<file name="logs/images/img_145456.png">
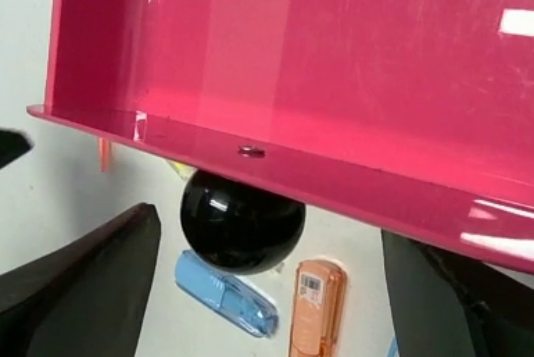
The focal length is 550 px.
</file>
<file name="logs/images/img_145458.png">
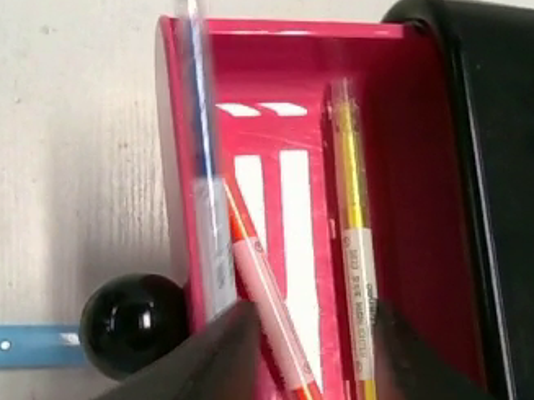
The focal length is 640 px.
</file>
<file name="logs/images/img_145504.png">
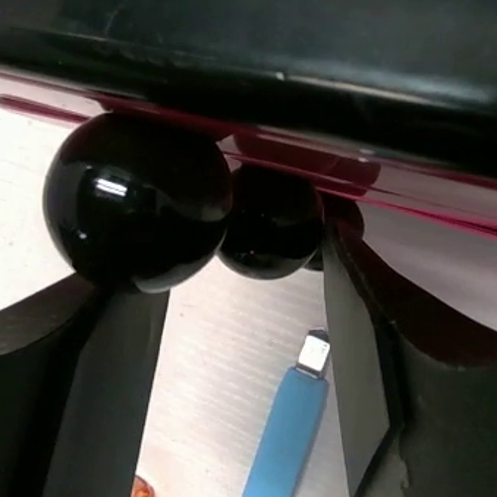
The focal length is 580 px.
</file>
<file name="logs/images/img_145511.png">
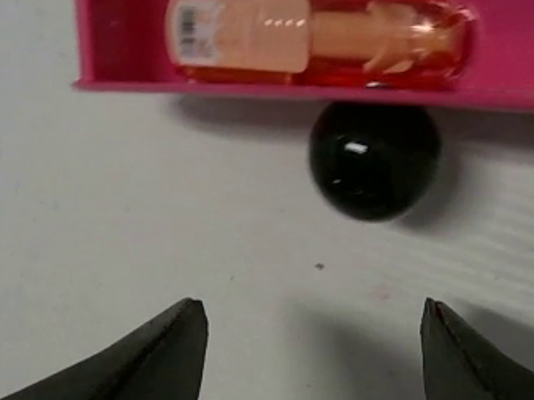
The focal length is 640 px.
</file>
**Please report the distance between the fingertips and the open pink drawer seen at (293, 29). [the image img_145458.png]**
roughly 9.7 centimetres

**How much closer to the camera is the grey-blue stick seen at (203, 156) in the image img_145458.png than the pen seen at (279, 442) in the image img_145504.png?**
5.8 centimetres

